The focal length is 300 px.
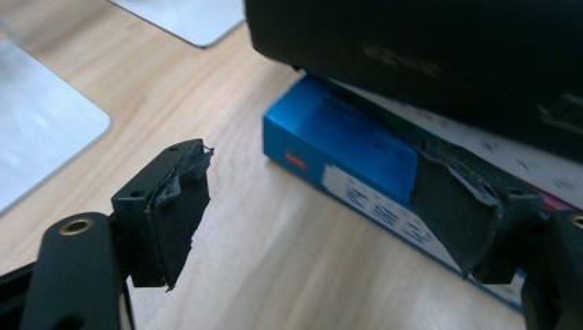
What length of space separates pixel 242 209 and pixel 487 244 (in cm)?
9.9

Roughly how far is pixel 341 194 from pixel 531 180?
0.066 meters

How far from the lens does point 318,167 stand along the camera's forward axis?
0.127 metres

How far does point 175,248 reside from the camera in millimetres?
78

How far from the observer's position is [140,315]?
119mm

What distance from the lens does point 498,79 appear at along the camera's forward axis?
6.7 centimetres

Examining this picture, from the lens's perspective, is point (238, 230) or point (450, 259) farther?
point (238, 230)

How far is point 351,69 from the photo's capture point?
8.3cm

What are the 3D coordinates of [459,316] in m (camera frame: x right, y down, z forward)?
(0.065, 0.058, 0.114)

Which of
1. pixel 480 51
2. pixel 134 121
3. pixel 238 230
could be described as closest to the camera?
pixel 480 51

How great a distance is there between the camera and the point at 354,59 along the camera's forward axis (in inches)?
3.13

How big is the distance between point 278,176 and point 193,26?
0.449 ft

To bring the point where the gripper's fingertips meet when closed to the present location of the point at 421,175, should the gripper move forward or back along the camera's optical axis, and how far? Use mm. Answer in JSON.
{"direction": "back", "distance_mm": 20}

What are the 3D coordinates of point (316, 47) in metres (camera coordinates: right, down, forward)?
(0.007, -0.033, 0.082)

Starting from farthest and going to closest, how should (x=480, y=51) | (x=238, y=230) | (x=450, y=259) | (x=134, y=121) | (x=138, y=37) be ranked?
(x=138, y=37) > (x=134, y=121) > (x=238, y=230) > (x=450, y=259) > (x=480, y=51)

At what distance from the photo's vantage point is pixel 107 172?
154 millimetres

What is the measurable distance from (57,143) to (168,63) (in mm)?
80

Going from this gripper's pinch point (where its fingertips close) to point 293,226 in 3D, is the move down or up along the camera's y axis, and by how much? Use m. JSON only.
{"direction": "down", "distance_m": 0.026}

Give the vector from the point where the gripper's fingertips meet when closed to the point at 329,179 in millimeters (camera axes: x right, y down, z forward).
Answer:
(6, 4, 17)

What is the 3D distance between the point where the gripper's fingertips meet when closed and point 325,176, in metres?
0.018

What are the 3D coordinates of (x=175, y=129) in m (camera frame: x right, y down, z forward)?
(-0.065, -0.020, 0.167)

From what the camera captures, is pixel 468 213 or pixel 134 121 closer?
pixel 468 213

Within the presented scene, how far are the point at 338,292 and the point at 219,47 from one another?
168mm

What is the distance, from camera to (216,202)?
0.143m

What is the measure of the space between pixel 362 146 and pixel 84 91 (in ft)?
0.578

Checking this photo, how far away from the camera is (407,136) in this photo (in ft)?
0.379
